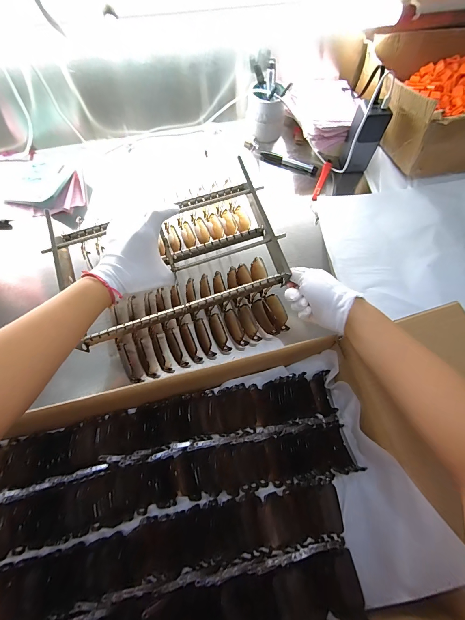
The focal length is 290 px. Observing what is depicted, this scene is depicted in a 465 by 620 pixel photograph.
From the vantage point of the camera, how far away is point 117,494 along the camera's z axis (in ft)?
1.32

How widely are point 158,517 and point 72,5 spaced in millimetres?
865

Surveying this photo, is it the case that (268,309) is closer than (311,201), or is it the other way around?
(268,309)

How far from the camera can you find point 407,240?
0.56 meters

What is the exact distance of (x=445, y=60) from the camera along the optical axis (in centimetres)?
68.5

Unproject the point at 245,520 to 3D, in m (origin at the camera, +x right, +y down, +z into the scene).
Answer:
(0.018, 0.284, 0.387)

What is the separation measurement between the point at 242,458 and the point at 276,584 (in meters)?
0.15

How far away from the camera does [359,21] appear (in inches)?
27.10

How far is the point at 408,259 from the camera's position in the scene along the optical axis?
545 mm

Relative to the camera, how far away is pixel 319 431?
426 mm

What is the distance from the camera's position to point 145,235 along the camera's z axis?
0.36m

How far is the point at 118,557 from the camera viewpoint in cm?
37.8

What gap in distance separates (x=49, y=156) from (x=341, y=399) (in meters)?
0.76

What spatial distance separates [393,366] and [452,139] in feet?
1.66

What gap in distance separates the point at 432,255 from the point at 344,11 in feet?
2.09

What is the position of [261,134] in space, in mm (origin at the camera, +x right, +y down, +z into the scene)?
(69, -420, 684)

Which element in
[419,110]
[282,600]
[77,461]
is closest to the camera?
[282,600]

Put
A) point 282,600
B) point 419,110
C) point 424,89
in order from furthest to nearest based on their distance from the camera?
point 424,89 > point 419,110 > point 282,600

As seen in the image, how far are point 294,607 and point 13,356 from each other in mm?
428

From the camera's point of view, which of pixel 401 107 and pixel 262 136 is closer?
pixel 401 107

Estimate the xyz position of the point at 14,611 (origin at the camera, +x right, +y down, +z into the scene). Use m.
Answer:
(-0.275, 0.380, 0.362)

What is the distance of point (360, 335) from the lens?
13.53 inches

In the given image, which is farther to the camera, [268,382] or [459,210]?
[459,210]
